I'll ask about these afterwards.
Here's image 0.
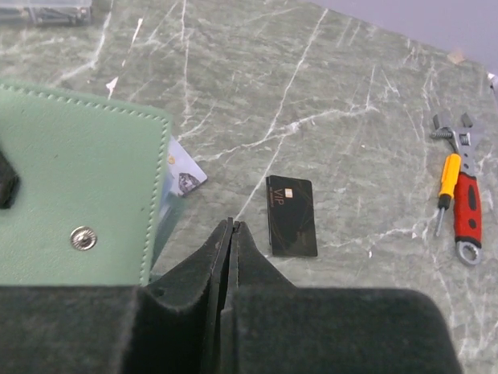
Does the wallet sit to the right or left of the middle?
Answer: left
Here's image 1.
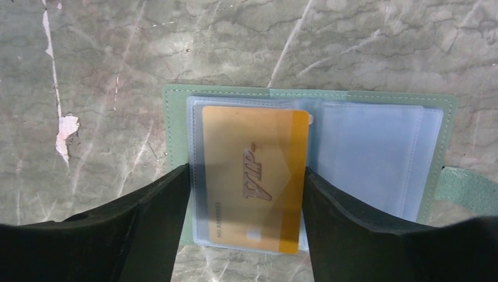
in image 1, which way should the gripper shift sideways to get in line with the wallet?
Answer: right
